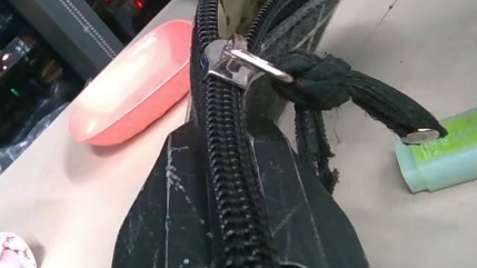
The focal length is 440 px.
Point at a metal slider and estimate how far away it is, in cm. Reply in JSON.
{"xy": [234, 65], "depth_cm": 7.9}
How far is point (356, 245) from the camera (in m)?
0.062
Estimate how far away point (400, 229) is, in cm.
15.9
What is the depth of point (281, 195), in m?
0.065
